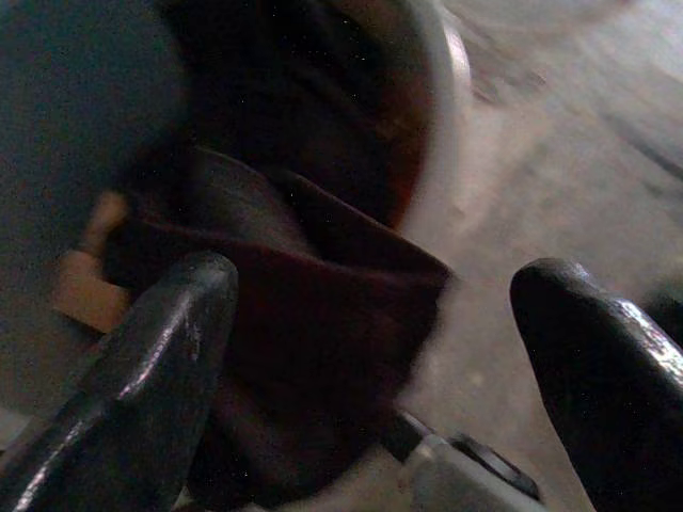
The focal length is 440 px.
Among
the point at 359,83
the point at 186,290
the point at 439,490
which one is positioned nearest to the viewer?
the point at 186,290

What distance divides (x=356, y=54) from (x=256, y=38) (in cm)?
5.5

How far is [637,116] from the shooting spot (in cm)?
79.2

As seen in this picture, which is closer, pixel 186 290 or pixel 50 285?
pixel 186 290

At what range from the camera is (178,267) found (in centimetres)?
8.7

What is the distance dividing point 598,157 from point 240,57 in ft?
2.465

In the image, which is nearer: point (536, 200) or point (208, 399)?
point (208, 399)

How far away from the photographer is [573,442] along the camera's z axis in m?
0.077

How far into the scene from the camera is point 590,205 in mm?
753

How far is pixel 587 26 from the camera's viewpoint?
0.859 meters

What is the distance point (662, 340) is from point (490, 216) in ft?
2.434

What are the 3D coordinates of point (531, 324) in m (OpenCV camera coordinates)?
(0.040, 0.014, 0.092)

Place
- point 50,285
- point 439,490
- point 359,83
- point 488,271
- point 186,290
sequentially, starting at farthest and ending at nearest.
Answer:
point 488,271
point 439,490
point 50,285
point 359,83
point 186,290

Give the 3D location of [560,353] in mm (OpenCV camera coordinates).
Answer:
(40, 18, 81)

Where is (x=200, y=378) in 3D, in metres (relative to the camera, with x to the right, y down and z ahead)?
(-0.026, 0.021, 0.076)

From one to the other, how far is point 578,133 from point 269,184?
78.3 cm

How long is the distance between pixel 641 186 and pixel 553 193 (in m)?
0.151

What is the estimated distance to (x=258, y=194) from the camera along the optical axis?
191mm

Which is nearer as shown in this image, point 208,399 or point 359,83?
point 208,399

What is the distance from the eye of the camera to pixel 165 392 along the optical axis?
64 millimetres

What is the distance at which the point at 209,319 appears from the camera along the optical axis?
0.079 m

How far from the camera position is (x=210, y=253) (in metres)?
0.097

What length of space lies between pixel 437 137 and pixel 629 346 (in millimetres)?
146
